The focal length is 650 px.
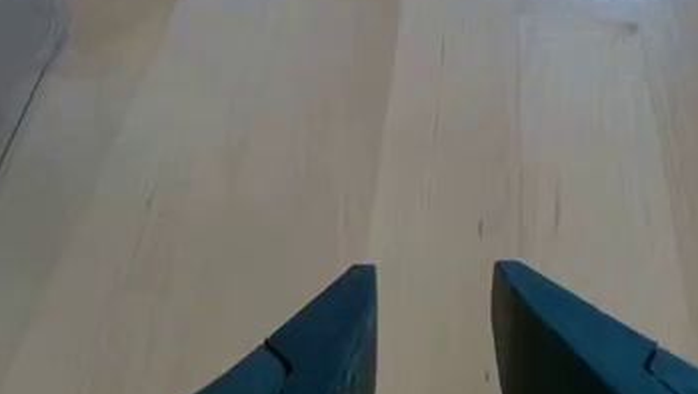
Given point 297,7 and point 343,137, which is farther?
point 297,7

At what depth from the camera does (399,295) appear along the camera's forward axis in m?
0.192

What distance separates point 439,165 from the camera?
0.217 meters

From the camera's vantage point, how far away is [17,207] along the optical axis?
218 mm

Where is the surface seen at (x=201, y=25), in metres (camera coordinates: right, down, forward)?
(-0.060, -0.070, 0.260)

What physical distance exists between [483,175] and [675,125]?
7.2cm

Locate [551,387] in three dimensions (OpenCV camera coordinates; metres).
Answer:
(0.024, 0.023, 0.078)

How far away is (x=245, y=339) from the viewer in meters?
0.187

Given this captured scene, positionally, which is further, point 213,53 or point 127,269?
point 213,53

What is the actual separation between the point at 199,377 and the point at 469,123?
12.2 cm

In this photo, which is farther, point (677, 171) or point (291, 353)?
point (677, 171)

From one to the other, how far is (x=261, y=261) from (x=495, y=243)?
0.072 metres

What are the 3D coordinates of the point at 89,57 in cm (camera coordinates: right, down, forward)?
(-10.2, -5.5, 25.2)

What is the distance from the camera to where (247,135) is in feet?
0.749

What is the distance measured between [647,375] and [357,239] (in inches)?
5.52

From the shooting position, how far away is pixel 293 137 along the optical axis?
0.227 meters

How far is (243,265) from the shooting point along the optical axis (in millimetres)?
201

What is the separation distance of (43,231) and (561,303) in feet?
0.589

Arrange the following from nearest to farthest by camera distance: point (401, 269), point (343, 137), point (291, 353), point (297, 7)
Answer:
point (291, 353)
point (401, 269)
point (343, 137)
point (297, 7)

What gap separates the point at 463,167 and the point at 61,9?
0.593 ft

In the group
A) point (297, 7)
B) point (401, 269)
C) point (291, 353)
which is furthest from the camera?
point (297, 7)

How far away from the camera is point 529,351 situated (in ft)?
0.281

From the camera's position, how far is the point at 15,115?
0.238 m
